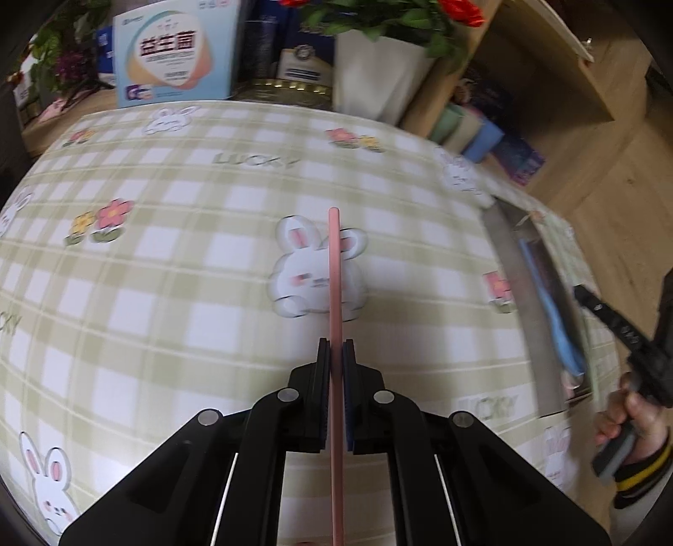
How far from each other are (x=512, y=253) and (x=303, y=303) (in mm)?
246

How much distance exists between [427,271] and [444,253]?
0.040 meters

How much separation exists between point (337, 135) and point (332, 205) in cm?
15.1

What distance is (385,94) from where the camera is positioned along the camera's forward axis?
32.9 cm

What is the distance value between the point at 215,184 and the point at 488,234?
13.02 inches

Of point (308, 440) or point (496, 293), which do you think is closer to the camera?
point (308, 440)

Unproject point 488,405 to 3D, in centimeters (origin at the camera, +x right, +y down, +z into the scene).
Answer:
(13.3, 10.9, 17.5)

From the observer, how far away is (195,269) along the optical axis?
0.172 meters

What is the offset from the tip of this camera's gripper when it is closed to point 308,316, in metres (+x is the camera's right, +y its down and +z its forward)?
(-0.018, -0.009, 0.047)

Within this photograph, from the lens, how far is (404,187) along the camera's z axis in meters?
0.294

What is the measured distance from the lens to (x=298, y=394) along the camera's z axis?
80 mm

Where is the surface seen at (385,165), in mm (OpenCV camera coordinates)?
(66, -148, 309)

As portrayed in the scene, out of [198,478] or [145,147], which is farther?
[145,147]

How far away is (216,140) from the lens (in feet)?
0.842

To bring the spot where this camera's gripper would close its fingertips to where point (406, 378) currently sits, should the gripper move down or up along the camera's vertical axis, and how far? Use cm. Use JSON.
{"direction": "down", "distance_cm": 3.6}

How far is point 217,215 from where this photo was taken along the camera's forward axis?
0.660 feet

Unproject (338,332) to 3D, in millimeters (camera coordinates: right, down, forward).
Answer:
(2, 27, 130)

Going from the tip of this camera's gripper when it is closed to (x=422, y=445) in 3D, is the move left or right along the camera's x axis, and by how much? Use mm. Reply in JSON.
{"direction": "right", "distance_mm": 24}

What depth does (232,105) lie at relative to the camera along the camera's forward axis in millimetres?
314

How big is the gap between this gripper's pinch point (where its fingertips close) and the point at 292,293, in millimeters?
66

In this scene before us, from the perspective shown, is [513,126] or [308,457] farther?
[513,126]

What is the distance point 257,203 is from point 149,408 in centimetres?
18.7

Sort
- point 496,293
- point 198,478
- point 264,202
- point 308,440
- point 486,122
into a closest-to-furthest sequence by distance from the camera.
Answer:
point 198,478, point 308,440, point 264,202, point 496,293, point 486,122

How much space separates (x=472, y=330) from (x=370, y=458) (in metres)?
0.144

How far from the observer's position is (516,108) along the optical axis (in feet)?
1.732

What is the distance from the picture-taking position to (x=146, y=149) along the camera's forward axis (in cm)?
22.4

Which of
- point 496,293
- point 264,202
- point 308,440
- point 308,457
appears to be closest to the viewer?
point 308,440
